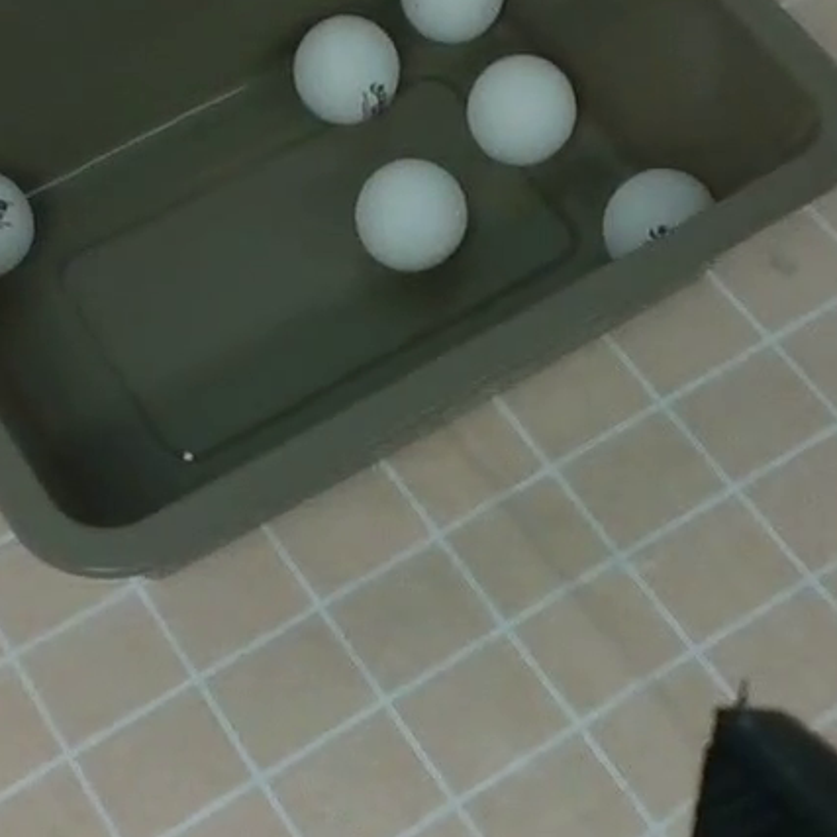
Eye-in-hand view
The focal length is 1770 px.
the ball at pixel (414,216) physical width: 4.0 centimetres
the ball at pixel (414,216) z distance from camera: 62.3 centimetres
